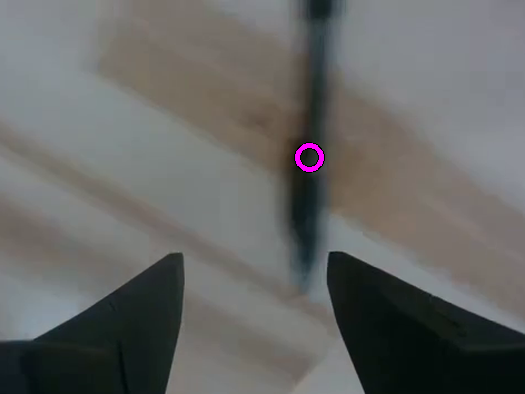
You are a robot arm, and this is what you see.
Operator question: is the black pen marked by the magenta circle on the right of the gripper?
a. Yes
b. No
a
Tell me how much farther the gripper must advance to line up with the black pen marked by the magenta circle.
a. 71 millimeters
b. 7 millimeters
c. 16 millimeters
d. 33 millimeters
d
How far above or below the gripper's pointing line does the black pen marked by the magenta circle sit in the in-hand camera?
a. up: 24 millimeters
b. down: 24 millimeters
a
